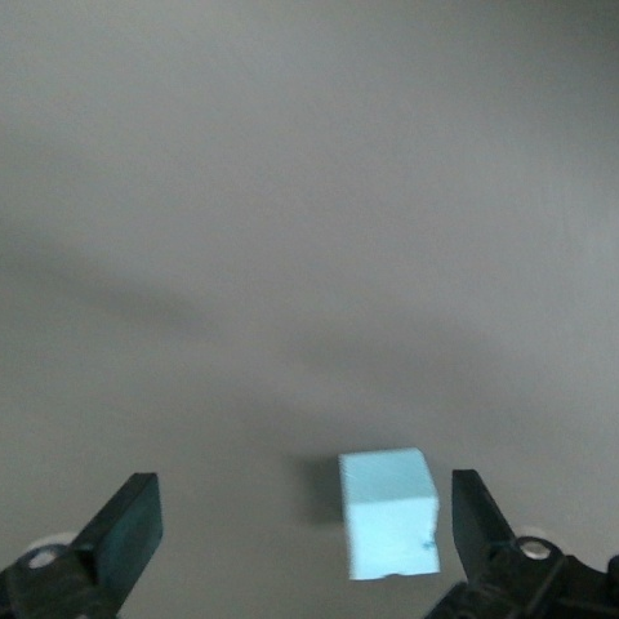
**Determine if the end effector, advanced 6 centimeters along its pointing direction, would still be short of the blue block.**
yes

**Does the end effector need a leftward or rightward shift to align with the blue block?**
right

